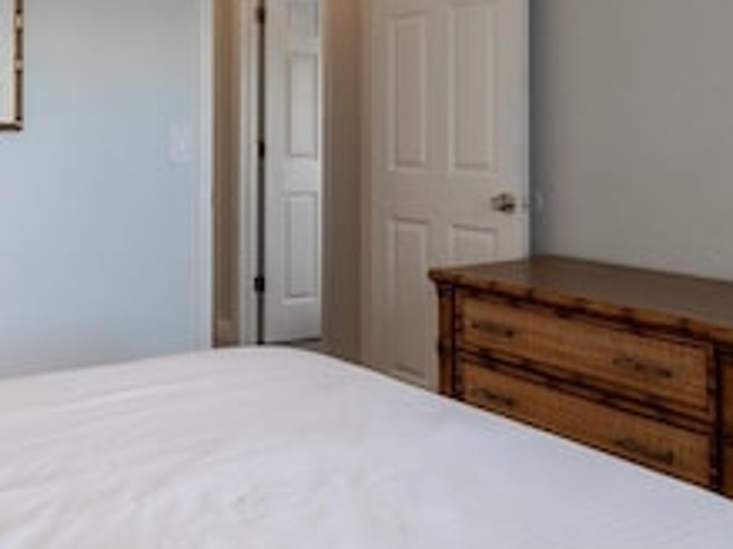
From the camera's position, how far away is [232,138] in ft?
17.7

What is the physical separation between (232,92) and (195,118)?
2.01 m

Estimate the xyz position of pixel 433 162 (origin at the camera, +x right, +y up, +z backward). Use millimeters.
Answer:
(228, 409, -3629)

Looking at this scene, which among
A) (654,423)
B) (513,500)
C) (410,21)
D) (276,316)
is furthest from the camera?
(276,316)

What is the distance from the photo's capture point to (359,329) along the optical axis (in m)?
4.16

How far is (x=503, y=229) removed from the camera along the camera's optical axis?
132 inches

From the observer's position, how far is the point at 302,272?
566 cm

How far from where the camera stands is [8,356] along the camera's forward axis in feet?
10.0

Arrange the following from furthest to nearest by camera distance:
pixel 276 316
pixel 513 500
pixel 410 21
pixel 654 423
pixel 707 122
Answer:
1. pixel 276 316
2. pixel 410 21
3. pixel 707 122
4. pixel 654 423
5. pixel 513 500

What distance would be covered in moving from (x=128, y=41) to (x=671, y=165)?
1788 millimetres

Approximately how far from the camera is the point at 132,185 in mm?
3304

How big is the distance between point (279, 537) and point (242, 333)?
4.47 meters

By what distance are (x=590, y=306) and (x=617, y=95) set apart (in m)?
0.88

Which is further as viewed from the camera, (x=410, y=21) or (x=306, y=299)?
(x=306, y=299)

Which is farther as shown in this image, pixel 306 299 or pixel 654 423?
pixel 306 299

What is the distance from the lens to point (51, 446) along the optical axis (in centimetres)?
137

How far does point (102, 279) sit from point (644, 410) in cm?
179

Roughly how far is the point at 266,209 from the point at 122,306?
224 centimetres

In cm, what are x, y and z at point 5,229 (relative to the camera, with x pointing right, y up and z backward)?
(-117, 15, -304)

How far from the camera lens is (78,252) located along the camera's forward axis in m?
3.20

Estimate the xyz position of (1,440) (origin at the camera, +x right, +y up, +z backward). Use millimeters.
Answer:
(-546, -247, -1399)

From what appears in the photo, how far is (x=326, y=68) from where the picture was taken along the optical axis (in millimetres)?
4356
